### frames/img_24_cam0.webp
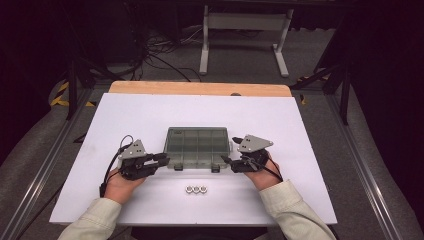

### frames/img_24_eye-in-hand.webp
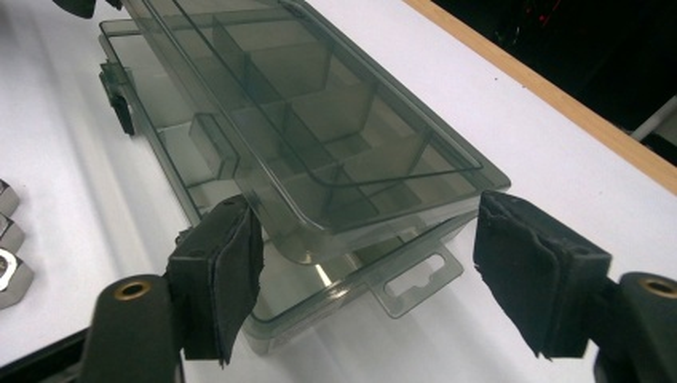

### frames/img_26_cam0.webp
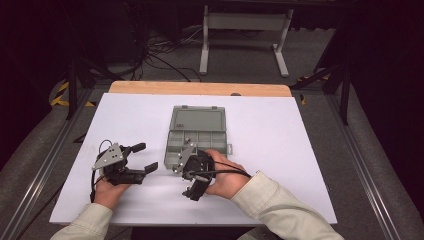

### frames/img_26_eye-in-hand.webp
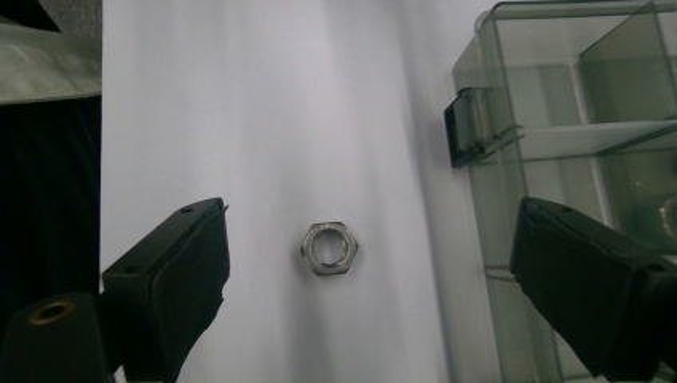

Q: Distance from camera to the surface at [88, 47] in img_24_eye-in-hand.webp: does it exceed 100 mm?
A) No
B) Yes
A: B
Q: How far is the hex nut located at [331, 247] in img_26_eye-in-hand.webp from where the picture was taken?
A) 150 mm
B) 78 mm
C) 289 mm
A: A
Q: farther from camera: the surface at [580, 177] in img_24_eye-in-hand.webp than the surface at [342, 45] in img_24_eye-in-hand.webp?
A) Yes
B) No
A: A
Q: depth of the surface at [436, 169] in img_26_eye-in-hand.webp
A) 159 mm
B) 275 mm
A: A
